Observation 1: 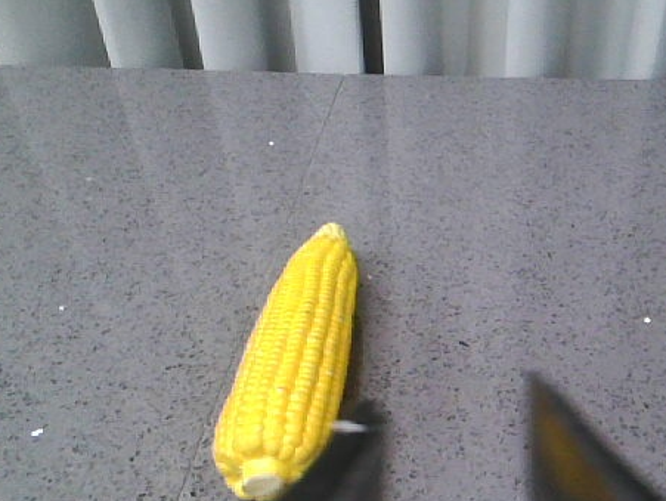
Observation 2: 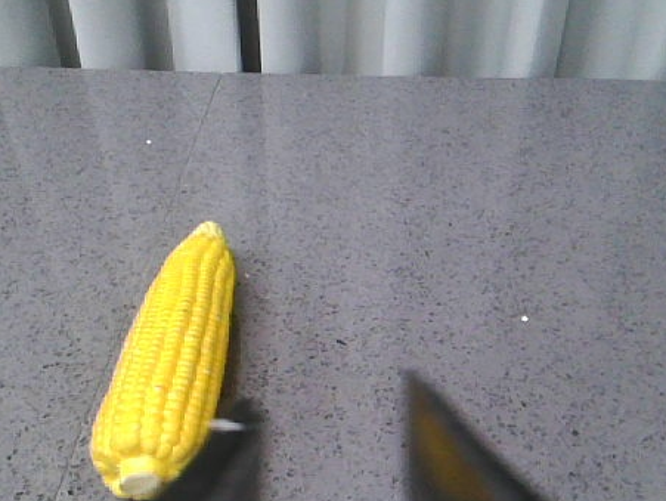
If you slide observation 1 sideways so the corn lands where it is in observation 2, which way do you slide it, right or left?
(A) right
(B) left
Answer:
(B)
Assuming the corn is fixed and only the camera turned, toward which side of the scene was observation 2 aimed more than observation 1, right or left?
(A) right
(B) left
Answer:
(A)
